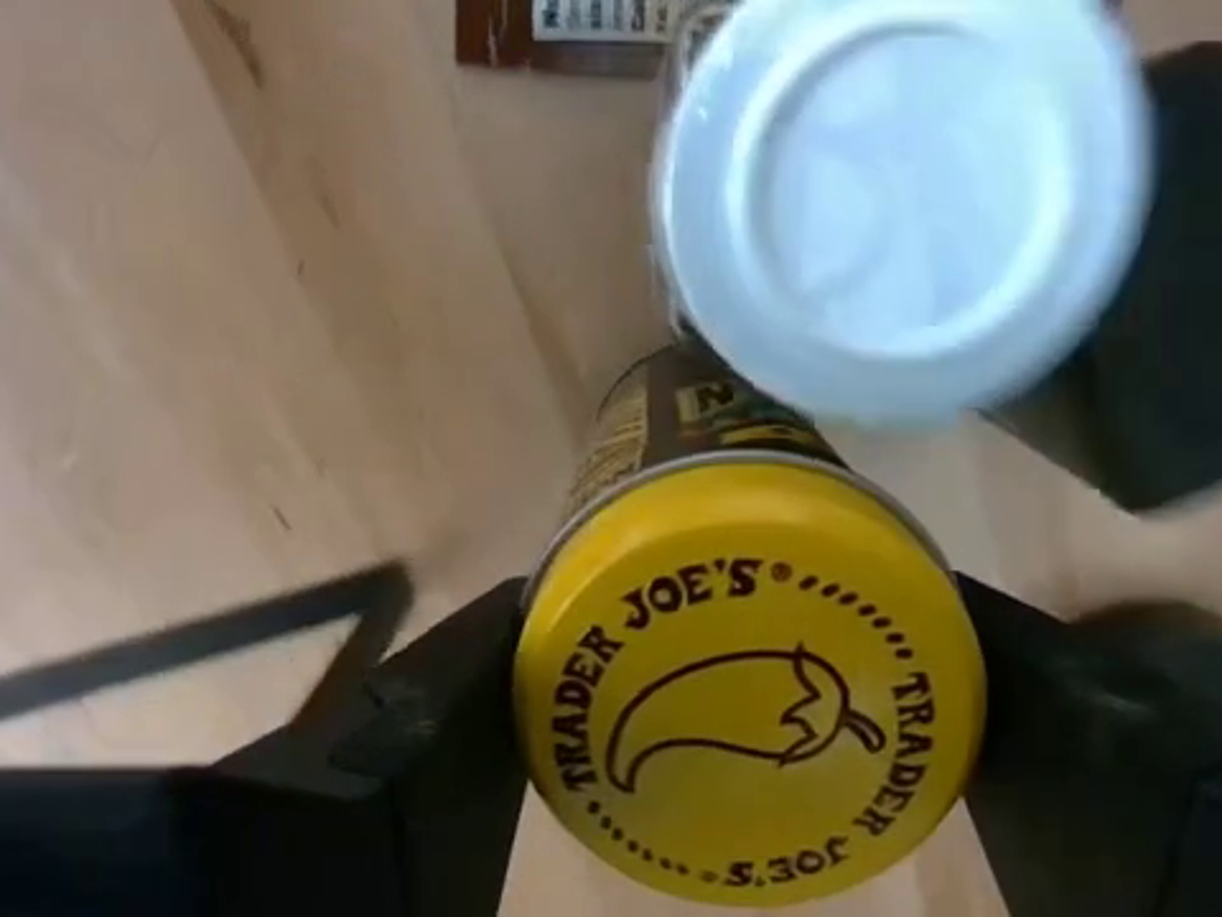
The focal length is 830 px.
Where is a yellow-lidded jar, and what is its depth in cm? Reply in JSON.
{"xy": [747, 706], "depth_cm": 7.8}
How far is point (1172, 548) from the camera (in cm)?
20.3
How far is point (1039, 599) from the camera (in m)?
0.206
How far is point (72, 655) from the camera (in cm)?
20.1
